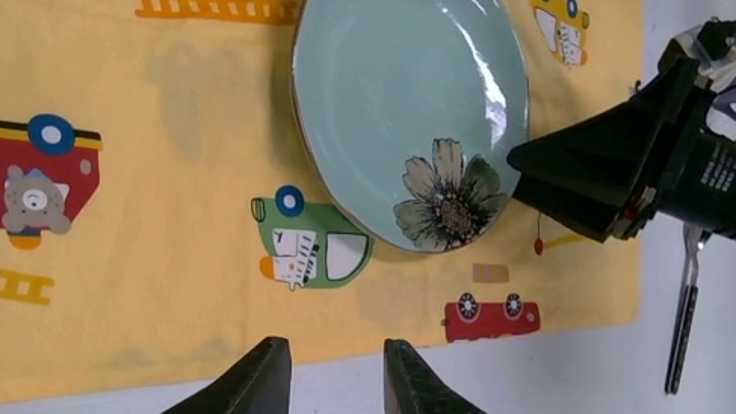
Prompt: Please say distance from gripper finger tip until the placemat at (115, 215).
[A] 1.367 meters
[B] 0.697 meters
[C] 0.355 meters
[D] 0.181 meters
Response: [D]

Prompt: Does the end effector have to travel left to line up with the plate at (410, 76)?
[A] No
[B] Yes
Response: [A]

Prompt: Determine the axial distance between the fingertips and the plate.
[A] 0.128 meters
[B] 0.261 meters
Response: [B]

